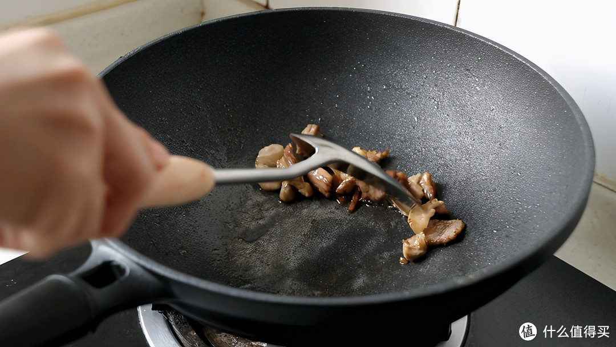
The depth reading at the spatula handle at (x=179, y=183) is 42.3 centimetres.
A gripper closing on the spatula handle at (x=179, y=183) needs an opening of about 2.5 centimetres.
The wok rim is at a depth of 49.9 centimetres.
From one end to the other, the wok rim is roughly 31.5 centimetres.
